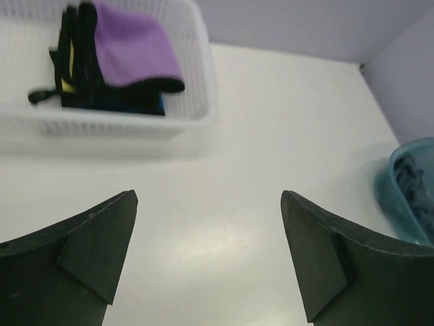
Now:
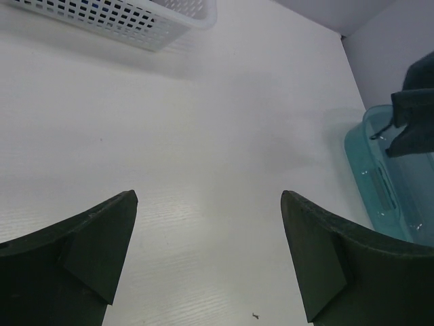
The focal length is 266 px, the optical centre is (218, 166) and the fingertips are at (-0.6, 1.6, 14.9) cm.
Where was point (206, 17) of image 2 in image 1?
[209, 112]
